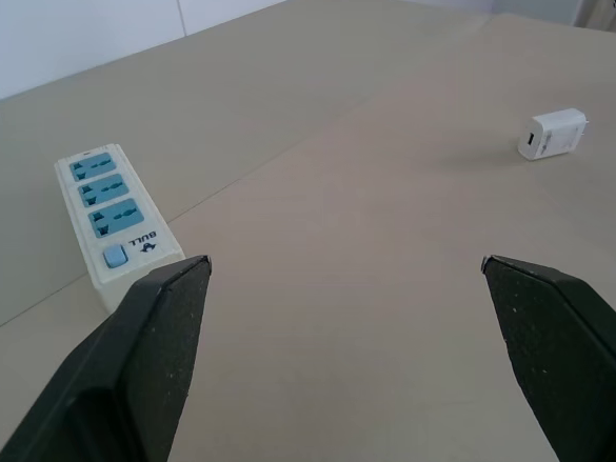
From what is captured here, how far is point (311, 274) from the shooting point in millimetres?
283

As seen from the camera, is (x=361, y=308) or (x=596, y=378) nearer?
(x=596, y=378)

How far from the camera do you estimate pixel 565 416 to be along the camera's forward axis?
7.1 cm

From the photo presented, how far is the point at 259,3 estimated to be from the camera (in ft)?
2.449

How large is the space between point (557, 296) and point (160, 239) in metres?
0.227

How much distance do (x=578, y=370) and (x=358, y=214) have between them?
0.859ft

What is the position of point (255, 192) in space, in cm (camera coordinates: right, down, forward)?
(-4.5, -3.3, 35.7)

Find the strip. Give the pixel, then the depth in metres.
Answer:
(117,222), 0.269 metres

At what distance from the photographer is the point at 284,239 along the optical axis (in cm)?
31.1

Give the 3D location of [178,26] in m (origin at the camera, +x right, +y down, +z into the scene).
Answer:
(-0.202, -0.320, 0.646)

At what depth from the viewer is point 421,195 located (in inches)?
13.44

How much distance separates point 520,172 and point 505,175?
0.015m

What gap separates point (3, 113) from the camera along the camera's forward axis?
503 millimetres

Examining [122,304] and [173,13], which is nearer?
[122,304]

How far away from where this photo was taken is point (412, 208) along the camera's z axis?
0.329m

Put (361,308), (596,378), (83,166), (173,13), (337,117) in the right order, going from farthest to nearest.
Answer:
1. (173,13)
2. (337,117)
3. (83,166)
4. (361,308)
5. (596,378)

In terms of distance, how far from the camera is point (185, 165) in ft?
1.281

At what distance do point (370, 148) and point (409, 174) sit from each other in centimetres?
5.3
